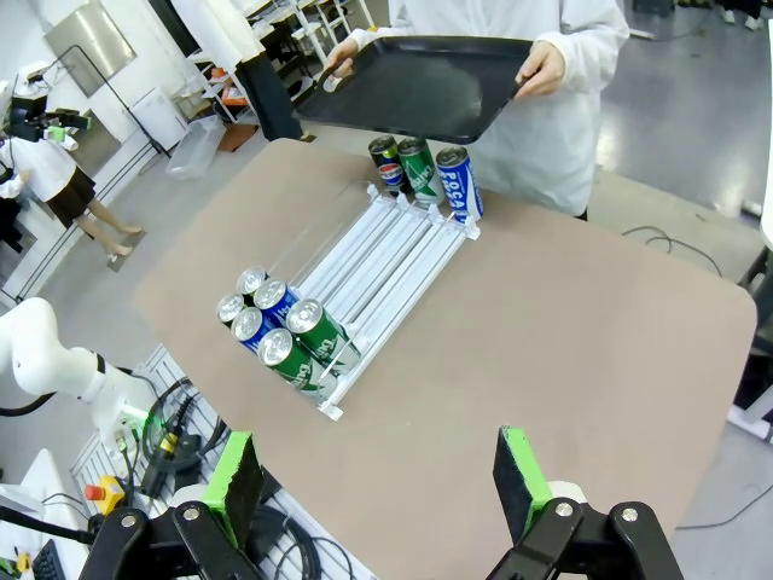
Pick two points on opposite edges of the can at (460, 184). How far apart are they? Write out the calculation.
True span ~ 5.0 cm
Edge pixels: (444, 189), (474, 180)
Apparent span = sqrt((474 - 444)**2 + (189 - 180)**2) = 31 px
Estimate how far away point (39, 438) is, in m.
2.221
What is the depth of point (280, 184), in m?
1.000
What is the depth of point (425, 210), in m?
0.768
